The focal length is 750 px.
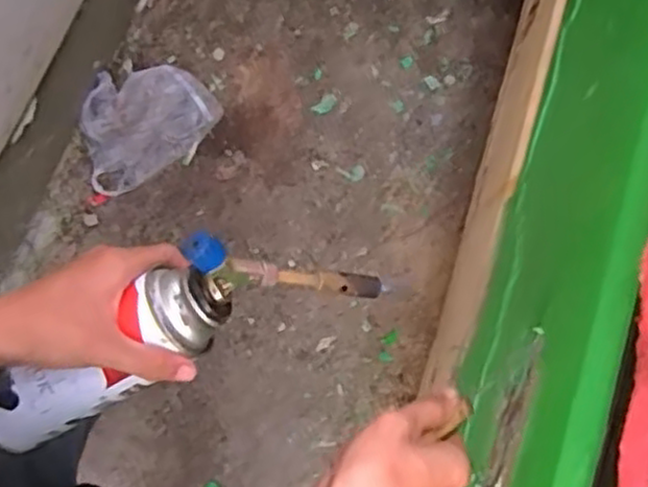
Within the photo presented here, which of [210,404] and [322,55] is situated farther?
[322,55]

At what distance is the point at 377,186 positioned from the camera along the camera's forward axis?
1424 mm

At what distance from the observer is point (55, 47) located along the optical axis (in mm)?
1103

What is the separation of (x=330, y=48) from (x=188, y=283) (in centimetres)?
108.6

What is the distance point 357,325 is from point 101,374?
3.042 feet

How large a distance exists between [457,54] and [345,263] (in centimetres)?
46.9

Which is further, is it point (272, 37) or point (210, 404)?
point (272, 37)

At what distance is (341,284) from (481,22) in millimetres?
1114

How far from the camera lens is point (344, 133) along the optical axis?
143.8cm

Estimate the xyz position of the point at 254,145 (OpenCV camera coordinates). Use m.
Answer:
(-0.133, -0.186, 1.428)

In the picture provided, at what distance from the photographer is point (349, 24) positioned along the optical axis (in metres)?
1.48

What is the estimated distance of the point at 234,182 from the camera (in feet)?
4.65

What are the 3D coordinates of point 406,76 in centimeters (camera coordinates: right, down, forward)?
(16.0, -32.3, 146.8)

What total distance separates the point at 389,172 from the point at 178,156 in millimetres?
400

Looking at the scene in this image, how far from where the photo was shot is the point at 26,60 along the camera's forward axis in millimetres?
1064

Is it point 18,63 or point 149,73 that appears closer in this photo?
point 18,63

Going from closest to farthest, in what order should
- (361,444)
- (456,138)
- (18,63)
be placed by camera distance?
(361,444) < (18,63) < (456,138)

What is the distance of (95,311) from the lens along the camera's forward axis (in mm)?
446

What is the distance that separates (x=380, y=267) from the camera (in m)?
1.40

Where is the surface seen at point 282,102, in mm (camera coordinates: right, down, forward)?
(-80, -269, 1437)

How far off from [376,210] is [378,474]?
1.01 meters

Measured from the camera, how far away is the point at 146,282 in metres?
0.47

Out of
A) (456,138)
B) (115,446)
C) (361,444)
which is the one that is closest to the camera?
(361,444)
